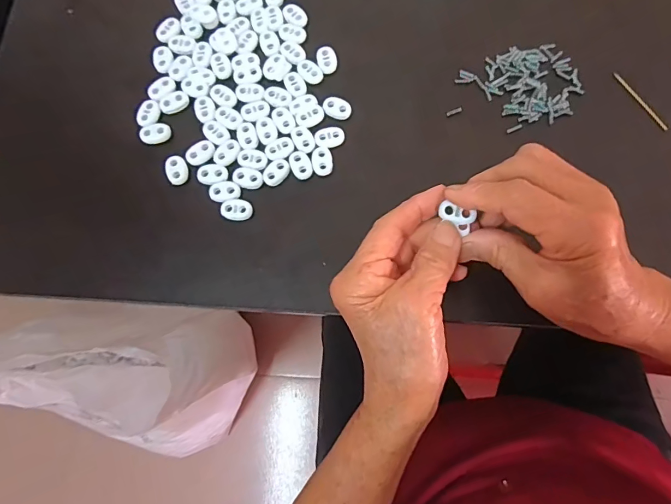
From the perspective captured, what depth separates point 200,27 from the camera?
366 millimetres

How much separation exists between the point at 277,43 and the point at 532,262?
0.27 meters

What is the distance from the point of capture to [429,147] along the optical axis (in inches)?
12.84

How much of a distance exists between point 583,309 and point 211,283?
24.0cm

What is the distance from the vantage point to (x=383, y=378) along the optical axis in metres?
0.23

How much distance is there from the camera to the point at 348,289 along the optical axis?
233mm

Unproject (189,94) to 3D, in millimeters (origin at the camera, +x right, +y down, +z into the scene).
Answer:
(-113, -123, 352)

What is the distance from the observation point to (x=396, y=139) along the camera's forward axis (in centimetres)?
33.0

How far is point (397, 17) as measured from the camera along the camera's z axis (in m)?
0.36

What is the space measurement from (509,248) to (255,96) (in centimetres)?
22.9

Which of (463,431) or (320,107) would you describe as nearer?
(320,107)

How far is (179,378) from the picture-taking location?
47.5cm

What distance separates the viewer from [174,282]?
12.58 inches

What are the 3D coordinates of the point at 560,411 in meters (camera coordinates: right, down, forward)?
(0.218, 0.154, 0.401)

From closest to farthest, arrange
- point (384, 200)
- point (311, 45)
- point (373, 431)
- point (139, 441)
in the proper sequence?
point (373, 431), point (384, 200), point (311, 45), point (139, 441)

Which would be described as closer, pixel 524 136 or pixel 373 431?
pixel 373 431

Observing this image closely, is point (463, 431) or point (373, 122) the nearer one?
point (373, 122)

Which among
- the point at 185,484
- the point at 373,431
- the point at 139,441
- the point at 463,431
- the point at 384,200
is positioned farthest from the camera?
the point at 185,484

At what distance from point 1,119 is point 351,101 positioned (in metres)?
0.28

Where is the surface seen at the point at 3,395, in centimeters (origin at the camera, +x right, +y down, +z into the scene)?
(-35.0, 15.2, 49.4)

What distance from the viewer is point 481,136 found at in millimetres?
324

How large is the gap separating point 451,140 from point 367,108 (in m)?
0.07

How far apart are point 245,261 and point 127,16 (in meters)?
0.25
